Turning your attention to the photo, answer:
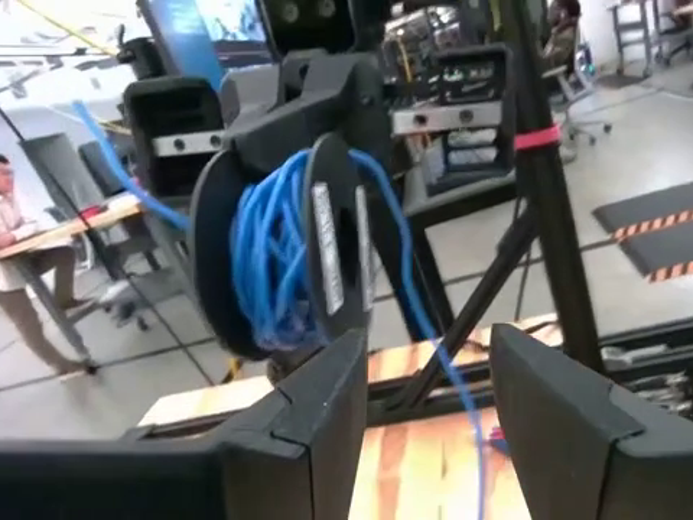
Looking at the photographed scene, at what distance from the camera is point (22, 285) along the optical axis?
294.3cm

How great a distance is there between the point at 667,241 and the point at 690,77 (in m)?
3.348

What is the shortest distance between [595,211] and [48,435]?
317.9cm

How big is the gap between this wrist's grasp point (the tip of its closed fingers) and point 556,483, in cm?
4.2

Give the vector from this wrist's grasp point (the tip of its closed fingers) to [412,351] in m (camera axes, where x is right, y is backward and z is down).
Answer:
(0.084, -0.625, 0.125)

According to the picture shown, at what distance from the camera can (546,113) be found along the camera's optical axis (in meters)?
0.420

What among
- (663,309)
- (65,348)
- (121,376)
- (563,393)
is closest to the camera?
(563,393)

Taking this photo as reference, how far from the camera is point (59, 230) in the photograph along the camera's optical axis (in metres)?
2.828

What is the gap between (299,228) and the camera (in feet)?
0.444

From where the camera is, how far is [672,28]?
453.6 cm

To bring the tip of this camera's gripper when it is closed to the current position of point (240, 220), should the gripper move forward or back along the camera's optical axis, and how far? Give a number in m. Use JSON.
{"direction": "forward", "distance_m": 0.036}

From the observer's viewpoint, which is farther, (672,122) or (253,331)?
(672,122)

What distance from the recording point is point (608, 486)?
57 millimetres

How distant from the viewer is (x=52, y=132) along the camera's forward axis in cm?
471.8

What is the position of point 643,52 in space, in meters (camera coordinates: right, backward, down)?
(3.258, -4.820, -2.283)

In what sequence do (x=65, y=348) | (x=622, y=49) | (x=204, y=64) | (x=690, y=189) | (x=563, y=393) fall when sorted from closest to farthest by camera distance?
1. (x=563, y=393)
2. (x=204, y=64)
3. (x=690, y=189)
4. (x=65, y=348)
5. (x=622, y=49)

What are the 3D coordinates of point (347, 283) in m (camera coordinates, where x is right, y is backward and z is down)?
(0.001, -0.146, 0.007)

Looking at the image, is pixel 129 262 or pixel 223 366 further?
pixel 129 262

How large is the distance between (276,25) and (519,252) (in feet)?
1.131

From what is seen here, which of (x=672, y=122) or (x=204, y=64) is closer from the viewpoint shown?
(x=204, y=64)

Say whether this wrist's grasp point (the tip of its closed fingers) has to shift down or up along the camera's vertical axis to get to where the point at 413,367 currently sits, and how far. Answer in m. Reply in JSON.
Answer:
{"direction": "down", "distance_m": 0.141}

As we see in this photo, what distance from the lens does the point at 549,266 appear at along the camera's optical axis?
47.7 centimetres

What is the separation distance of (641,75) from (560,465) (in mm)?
6096

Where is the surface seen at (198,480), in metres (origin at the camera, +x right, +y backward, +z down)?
(-0.011, -0.035, 0.016)

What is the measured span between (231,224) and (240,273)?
1.7 cm

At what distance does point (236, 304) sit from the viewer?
0.144 m

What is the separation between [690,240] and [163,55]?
84.66 inches
